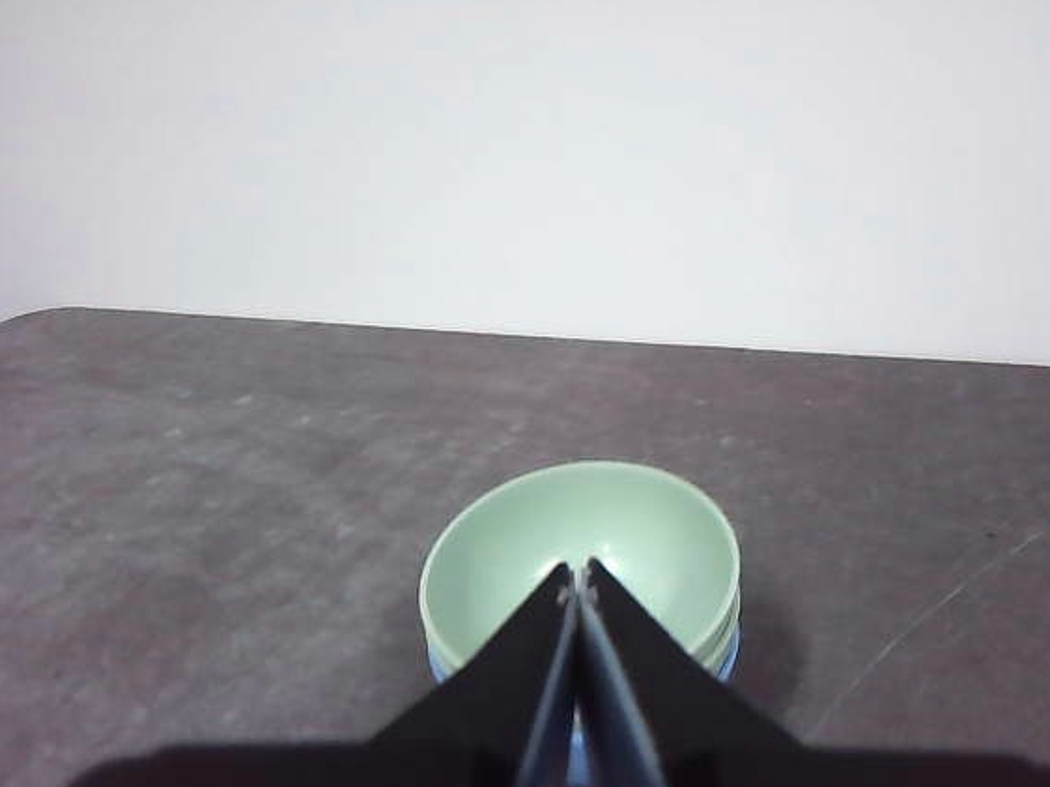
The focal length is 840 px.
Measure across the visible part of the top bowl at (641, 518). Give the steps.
Physical size ~ 13.2 cm
Opposite edges: (423, 573), (736, 552)
Apparent size = sqrt((736 - 423)**2 + (573 - 552)**2) = 314 px
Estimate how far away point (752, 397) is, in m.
0.70
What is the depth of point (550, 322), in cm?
83.8
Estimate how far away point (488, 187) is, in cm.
78.9
